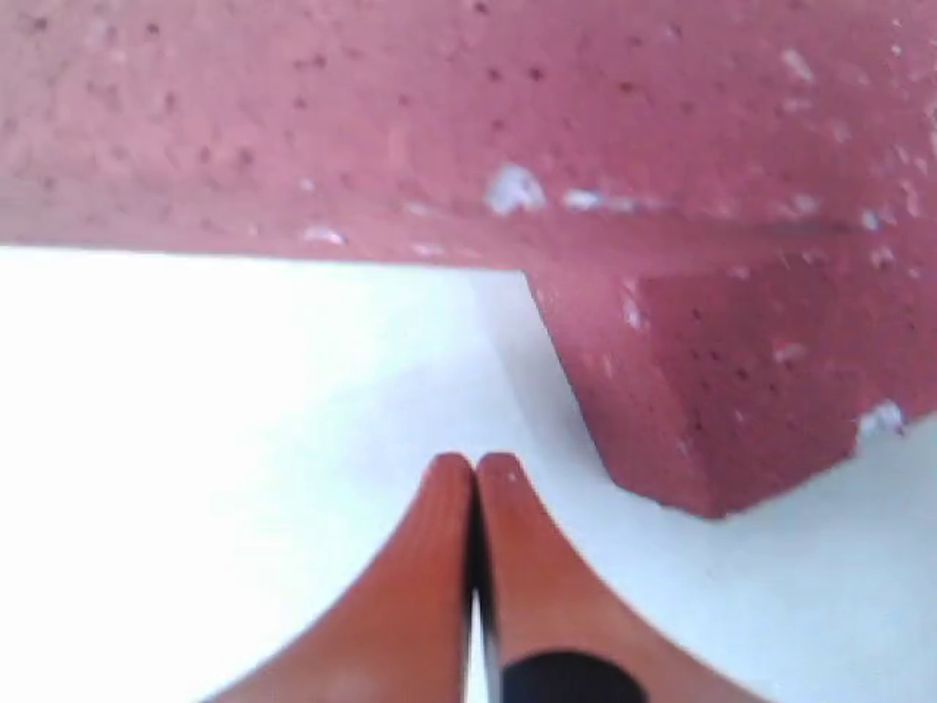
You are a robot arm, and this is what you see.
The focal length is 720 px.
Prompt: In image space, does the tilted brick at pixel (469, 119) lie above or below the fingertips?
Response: above

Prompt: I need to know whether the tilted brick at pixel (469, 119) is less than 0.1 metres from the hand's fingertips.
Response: yes

